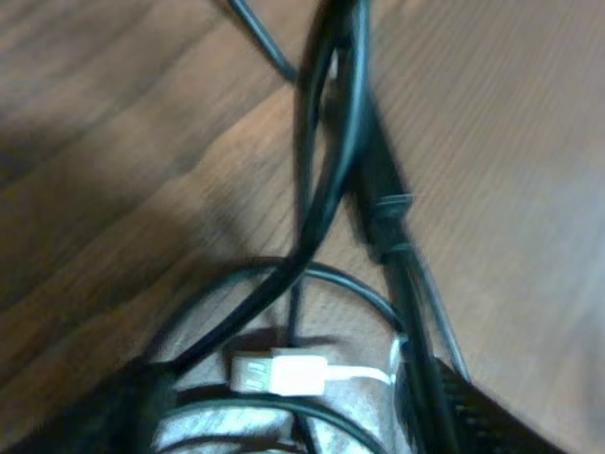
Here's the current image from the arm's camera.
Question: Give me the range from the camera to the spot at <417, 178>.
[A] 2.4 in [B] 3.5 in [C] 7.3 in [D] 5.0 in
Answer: C

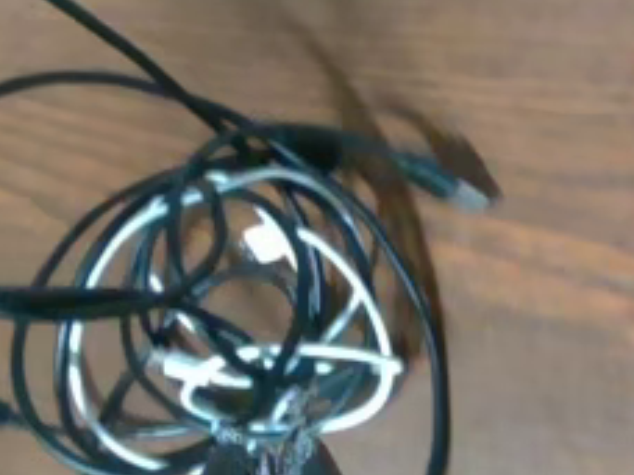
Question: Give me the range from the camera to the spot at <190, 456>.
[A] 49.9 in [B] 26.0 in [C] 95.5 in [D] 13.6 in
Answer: D

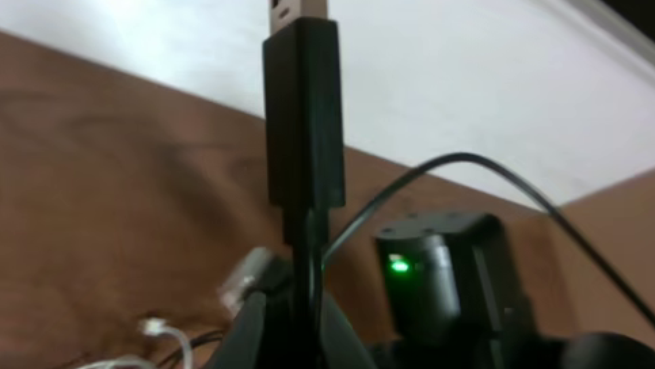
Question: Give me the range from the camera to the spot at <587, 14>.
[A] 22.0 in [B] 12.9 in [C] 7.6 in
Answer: A

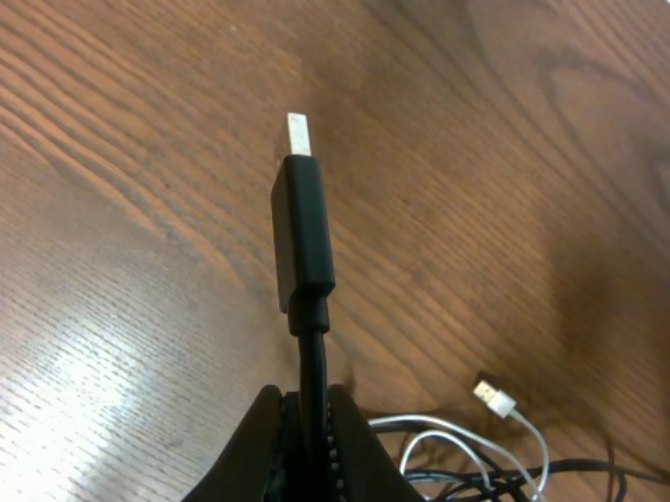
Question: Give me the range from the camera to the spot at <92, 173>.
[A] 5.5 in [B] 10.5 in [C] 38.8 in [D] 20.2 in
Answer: B

